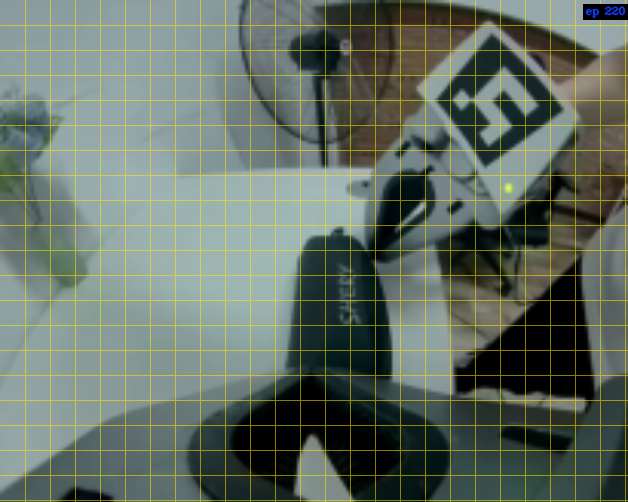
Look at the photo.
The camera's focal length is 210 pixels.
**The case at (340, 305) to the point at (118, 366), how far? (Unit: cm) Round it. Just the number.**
25

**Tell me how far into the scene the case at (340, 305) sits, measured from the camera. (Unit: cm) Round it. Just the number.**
14

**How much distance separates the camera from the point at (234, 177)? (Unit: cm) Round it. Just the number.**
46

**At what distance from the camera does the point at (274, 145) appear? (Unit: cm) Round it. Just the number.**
107

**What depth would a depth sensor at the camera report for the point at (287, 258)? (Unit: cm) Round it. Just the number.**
26

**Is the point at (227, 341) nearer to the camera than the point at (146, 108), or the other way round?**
point at (227, 341)

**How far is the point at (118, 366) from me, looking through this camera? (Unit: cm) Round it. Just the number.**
16

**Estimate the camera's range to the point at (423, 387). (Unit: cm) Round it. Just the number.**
14

